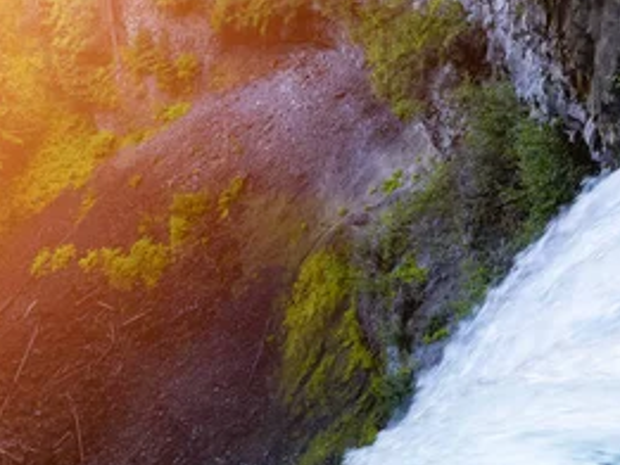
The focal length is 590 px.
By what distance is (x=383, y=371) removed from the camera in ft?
39.4

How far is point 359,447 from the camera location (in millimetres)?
10448

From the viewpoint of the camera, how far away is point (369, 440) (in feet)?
34.1

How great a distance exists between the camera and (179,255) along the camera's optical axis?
61.2 feet

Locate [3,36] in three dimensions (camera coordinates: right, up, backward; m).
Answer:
(-15.92, 10.14, -29.67)

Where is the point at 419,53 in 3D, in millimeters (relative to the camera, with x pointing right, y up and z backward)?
(2562, 4291, -14283)

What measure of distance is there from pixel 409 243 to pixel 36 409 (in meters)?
11.6

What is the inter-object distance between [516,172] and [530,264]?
2.60 meters

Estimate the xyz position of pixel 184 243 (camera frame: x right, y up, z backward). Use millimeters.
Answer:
(-4099, -340, -18833)

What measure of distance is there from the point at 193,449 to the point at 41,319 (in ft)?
26.8

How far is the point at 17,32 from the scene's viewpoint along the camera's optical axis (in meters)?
29.5

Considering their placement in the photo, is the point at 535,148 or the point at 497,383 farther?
the point at 535,148

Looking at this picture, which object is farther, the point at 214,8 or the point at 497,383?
the point at 214,8

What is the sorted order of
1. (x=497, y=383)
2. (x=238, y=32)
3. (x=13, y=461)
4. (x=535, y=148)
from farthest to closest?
1. (x=238, y=32)
2. (x=13, y=461)
3. (x=535, y=148)
4. (x=497, y=383)

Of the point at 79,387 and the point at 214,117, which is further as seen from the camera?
the point at 214,117

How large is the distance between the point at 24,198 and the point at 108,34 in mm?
8524

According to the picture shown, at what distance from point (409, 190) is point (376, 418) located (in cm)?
585

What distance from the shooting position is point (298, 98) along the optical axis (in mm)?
20934

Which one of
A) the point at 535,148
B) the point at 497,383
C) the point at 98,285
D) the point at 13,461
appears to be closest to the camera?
the point at 497,383

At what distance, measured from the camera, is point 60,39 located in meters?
26.7

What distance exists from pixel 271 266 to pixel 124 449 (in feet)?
20.1

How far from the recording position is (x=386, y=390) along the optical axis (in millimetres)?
11039

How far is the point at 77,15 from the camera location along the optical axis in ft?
85.4
